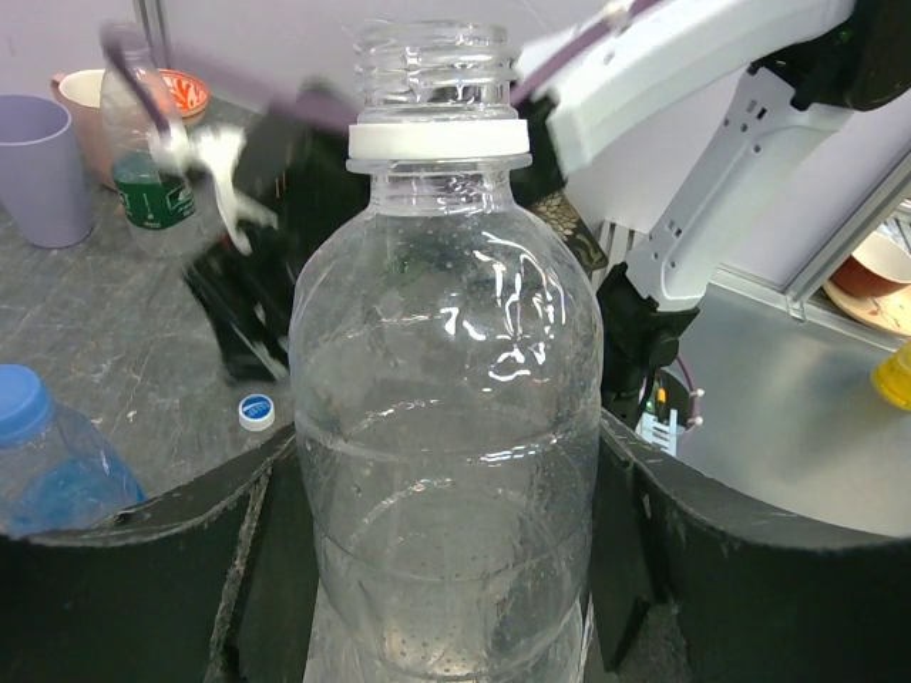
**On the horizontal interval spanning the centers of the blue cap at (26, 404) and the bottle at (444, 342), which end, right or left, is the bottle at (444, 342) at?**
right

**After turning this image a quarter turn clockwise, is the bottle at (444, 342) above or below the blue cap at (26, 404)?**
below

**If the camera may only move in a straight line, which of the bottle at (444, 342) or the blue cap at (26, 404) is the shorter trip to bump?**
the bottle

